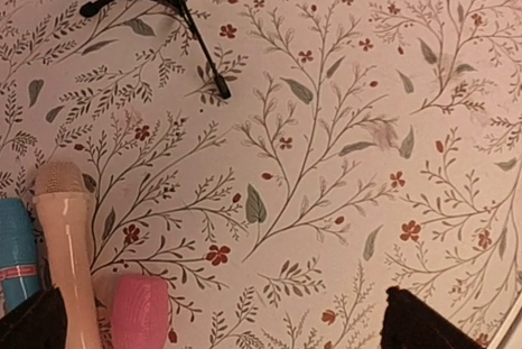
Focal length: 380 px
Prompt: With the least rotation, the arm should get the blue microphone at 8,223 off the edge of the image. Should the camera yaw right or left?
Response: Right.

Prompt: Suppose a coordinate system puts the pink microphone at 140,312 at a higher x than the blue microphone at 8,223. Toward which image side, left or right, does x increase?
Response: Right.

